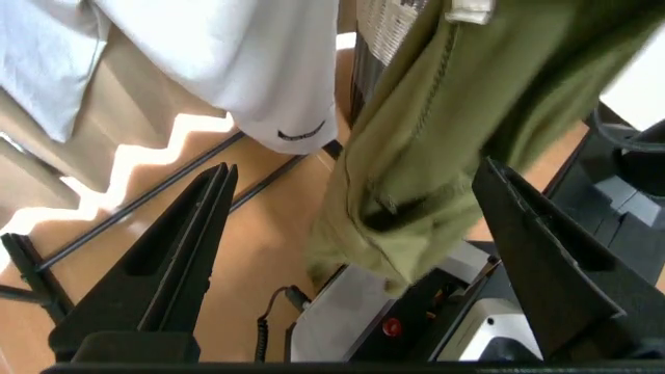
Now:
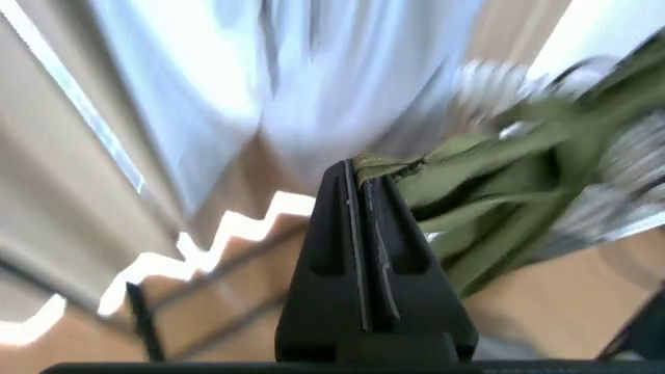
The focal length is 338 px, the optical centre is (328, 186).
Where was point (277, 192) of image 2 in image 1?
[178, 116]
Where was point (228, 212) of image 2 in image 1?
[121, 146]
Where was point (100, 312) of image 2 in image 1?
out of view
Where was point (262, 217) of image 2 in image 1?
[165, 145]
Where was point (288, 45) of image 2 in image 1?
out of view
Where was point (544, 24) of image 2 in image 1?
out of view
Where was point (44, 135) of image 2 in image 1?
out of view
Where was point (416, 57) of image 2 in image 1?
out of view
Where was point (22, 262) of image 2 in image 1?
out of view
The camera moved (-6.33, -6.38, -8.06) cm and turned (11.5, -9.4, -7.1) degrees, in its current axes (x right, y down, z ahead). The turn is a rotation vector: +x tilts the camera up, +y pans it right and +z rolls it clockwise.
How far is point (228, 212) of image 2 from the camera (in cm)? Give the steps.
Match in image 1: (121, 146)
Lens distortion: small
Corrected for the turn = (121, 146) rotated by (-11.5, 9.4, 7.1) degrees = (194, 195)
Shift in x = 194 − 228 = -34 px
Pixels from centre = 194 − 328 = -134 px
Depth = (focal length × move right − pixels from centre × move ahead) / shift = (338 × (-6.33) − (-134) × (-8.06)) / (-34) = (-2139.54 − 1080.04) / (-34) = -3219.58 / (-34) = 94.7 cm
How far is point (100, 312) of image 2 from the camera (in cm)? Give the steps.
Match in image 1: out of view, so can't triangulate
Estimated depth ≈ 89.6 cm
